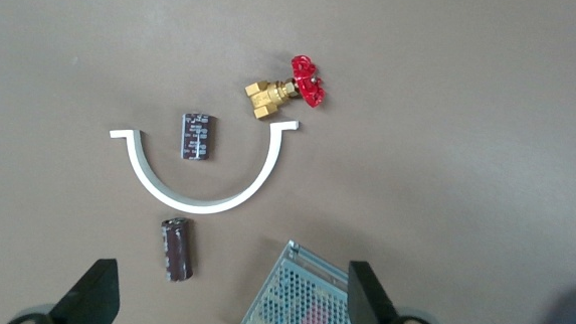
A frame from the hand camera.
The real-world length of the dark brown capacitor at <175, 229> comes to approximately 2.6 inches.
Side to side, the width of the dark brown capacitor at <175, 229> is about 1.1 inches.
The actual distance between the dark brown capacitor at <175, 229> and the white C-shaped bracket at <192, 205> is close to 1.3 inches.
